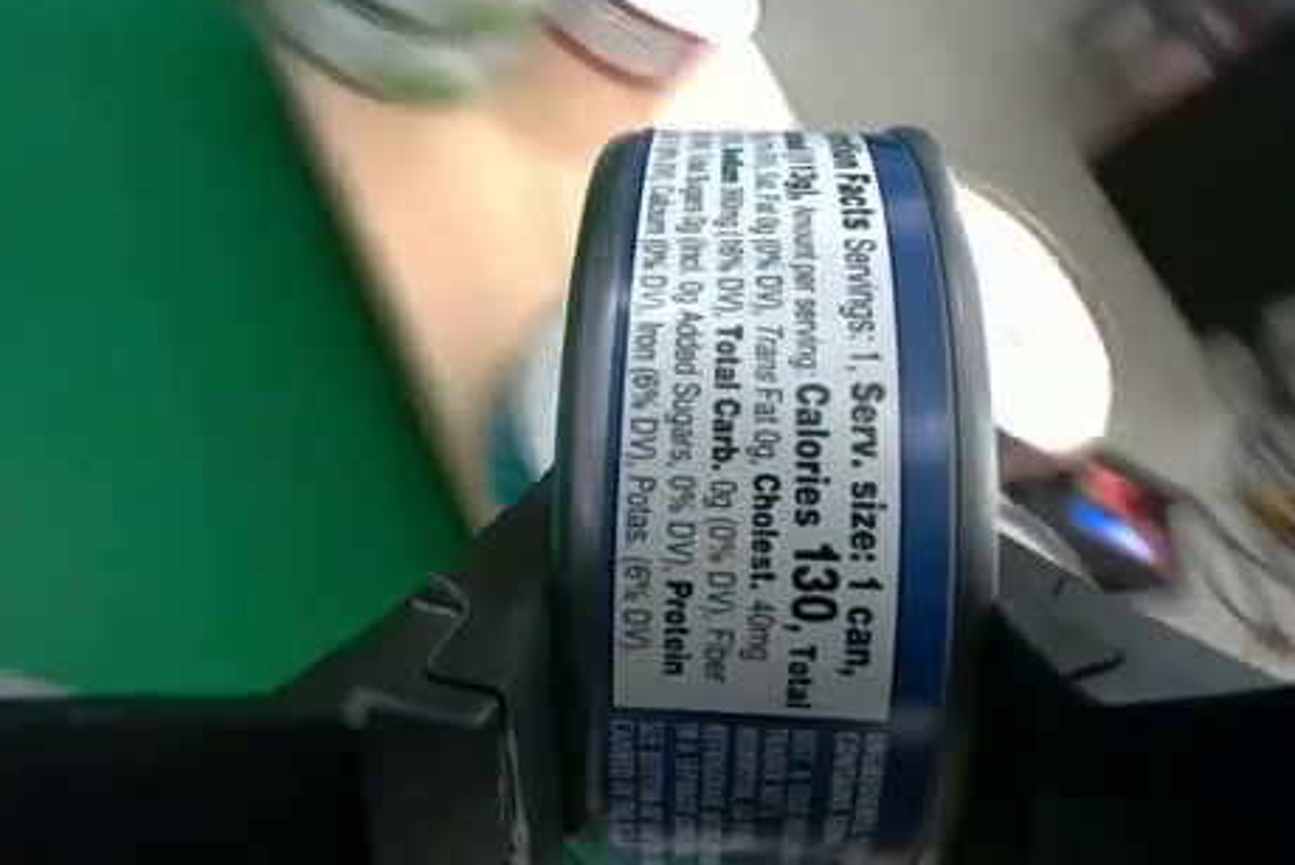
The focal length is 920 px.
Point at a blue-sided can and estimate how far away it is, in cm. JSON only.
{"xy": [775, 508], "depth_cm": 7.3}
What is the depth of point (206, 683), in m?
0.236
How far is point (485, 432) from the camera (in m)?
0.253
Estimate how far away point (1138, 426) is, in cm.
204.4
